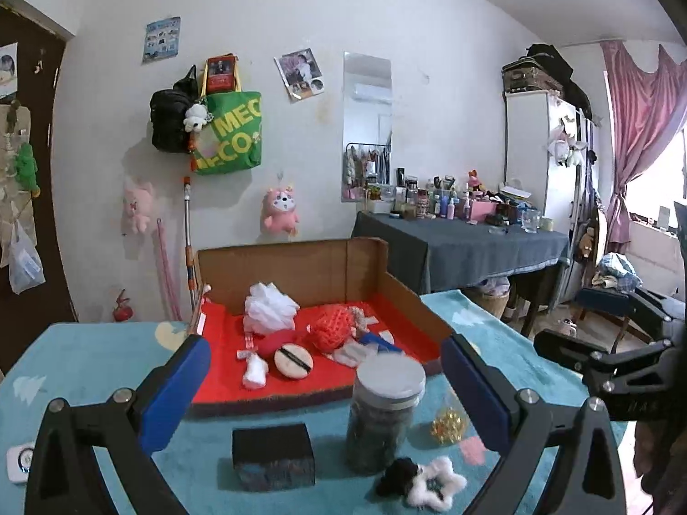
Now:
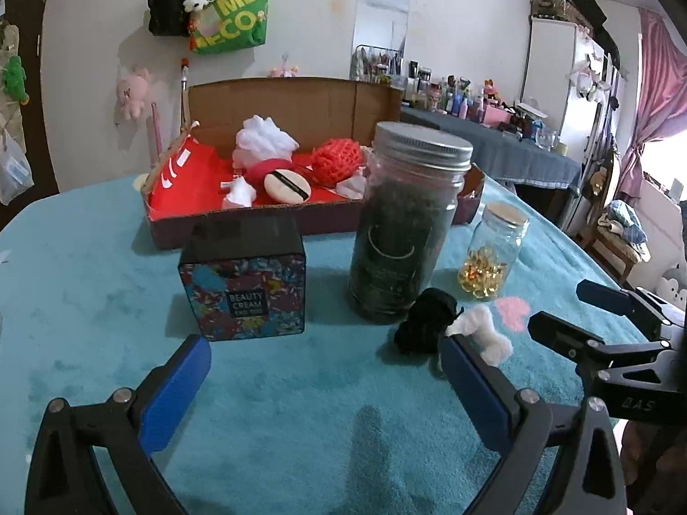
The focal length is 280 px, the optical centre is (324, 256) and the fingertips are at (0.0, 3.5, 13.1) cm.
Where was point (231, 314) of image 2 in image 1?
[267, 481]
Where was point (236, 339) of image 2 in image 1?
[269, 492]
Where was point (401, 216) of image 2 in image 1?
[376, 426]
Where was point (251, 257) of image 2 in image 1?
[280, 458]
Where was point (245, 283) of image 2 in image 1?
[276, 470]
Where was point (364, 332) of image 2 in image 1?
[356, 482]
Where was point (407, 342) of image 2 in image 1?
[385, 490]
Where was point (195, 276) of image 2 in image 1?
[244, 468]
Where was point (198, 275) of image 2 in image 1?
[246, 467]
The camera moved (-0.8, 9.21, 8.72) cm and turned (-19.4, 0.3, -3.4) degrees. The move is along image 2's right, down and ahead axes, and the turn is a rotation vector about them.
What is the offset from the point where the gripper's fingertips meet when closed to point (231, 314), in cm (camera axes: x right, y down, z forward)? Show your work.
In image 1: (267, 481)
Lens distortion: too large to triangulate
Depth ≈ 15.7 cm
Right of the camera ≈ -5.5 cm
Down from the camera ≈ 3.4 cm
From the fingertips = (right, down, depth) - fingertips = (-5.5, 3.4, 15.7) - (0.0, 3.5, 13.1) = (-5.5, -0.1, 2.6) cm
Would closing now pinch that exact spot? no
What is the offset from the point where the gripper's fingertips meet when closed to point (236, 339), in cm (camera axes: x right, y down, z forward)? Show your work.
In image 1: (269, 492)
Lens distortion: too large to triangulate
Depth ≈ 17.1 cm
Right of the camera ≈ -5.8 cm
Down from the camera ≈ 5.4 cm
From the fingertips = (right, down, depth) - fingertips = (-5.8, 5.4, 17.1) - (0.0, 3.5, 13.1) = (-5.8, 1.9, 4.0) cm
Would closing now pinch that exact spot? no
